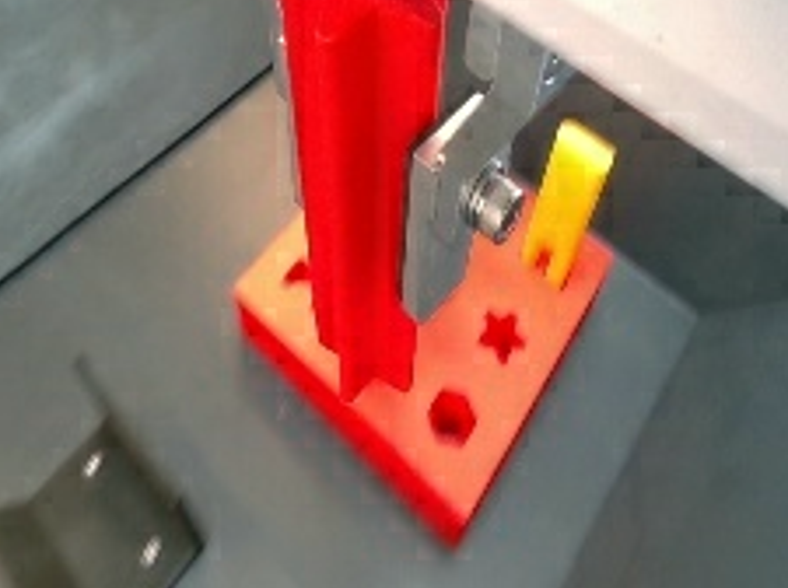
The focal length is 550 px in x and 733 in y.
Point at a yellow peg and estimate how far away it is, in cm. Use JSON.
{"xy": [579, 162], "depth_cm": 38.1}
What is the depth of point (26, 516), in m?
0.40
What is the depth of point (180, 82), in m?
0.59
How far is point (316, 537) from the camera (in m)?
0.41
